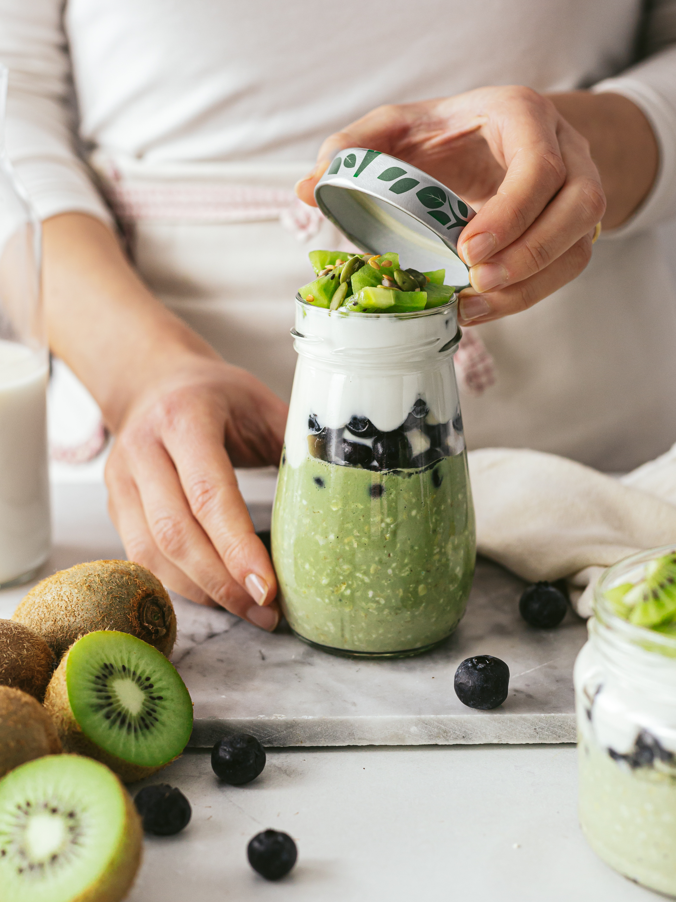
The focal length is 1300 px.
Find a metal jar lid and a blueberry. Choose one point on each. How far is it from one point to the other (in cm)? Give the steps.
Metal jar lid: at (396, 210), depth ~ 46.6 cm
Blueberry: at (482, 682), depth ~ 44.5 cm
Difference in the image plane ~ 16.8 cm
Depth difference = 46.6 - 44.5 = 2.1 cm
Straight-line distance = sqrt(difference in the image plane**2 + depth difference**2) = sqrt(16.8**2 + 2.1**2) = 16.9 cm
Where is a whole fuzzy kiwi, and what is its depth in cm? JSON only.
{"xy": [100, 604], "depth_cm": 44.9}
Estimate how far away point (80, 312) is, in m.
0.624
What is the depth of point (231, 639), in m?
0.500
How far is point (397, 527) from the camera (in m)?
0.458
